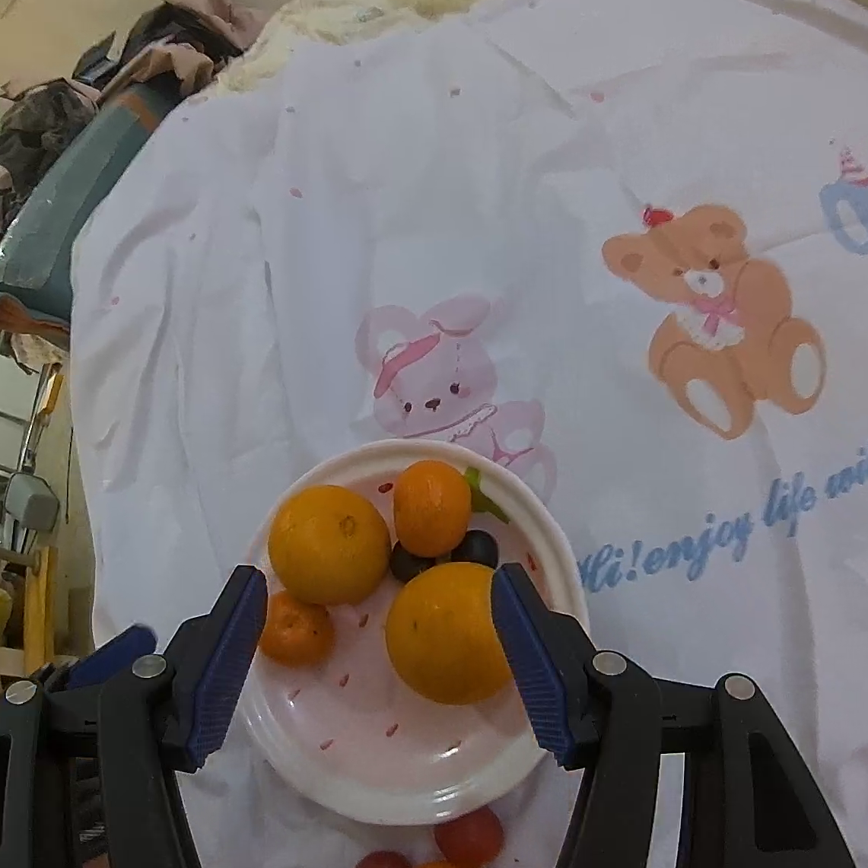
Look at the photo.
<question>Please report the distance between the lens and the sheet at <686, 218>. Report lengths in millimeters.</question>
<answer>197</answer>
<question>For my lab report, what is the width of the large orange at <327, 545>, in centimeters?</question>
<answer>6.1</answer>
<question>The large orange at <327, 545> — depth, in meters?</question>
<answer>0.217</answer>
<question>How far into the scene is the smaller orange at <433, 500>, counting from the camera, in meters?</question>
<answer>0.206</answer>
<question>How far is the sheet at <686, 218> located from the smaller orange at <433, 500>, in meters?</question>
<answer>0.213</answer>
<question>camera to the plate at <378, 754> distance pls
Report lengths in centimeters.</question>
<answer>20.9</answer>
